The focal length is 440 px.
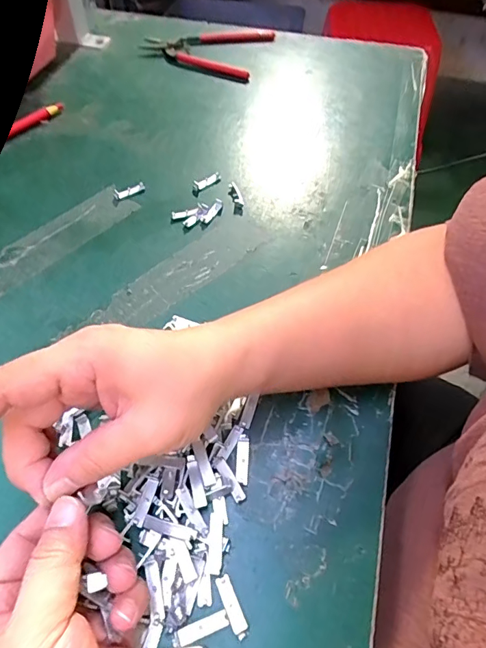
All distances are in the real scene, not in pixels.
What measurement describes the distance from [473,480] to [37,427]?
20.4 centimetres

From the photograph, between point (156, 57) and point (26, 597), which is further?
point (156, 57)

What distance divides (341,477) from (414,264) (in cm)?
13.7

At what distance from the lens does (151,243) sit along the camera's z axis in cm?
37.7

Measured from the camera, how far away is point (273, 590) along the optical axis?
0.23m

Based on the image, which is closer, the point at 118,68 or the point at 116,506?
the point at 116,506

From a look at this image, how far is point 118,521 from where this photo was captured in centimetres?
24.9

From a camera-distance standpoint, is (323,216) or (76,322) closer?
(76,322)

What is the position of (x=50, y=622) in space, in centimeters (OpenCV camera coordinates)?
(-7.1, 11.0, 16.4)

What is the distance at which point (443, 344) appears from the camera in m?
0.27

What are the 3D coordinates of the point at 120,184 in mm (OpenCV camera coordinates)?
(-115, -131, 418)

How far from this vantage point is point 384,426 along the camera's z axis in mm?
285

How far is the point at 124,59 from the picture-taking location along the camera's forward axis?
1.795 ft

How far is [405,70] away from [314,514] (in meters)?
0.52

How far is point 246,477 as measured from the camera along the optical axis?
0.26m

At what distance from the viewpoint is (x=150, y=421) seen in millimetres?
198

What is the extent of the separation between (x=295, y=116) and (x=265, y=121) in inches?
1.31

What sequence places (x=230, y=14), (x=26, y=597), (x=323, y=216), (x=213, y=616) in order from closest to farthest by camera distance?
(x=26, y=597) < (x=213, y=616) < (x=323, y=216) < (x=230, y=14)

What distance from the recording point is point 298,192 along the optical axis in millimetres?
416

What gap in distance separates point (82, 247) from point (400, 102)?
388mm

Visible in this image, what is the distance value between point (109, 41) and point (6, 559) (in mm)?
591

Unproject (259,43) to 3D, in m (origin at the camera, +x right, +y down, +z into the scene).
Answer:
(0.021, -0.356, 0.565)

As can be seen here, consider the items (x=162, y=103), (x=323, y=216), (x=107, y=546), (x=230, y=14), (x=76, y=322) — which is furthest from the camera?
(x=230, y=14)
